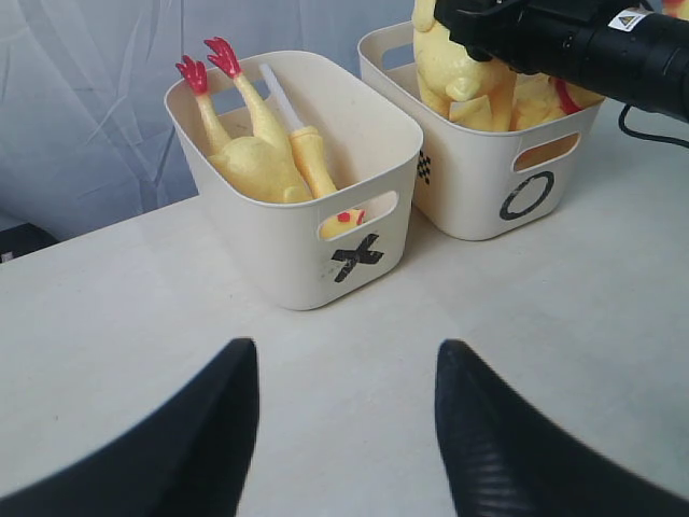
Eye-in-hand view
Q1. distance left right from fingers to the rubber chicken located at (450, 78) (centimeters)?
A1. right: 9.0

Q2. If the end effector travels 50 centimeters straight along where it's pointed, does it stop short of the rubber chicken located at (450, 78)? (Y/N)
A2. N

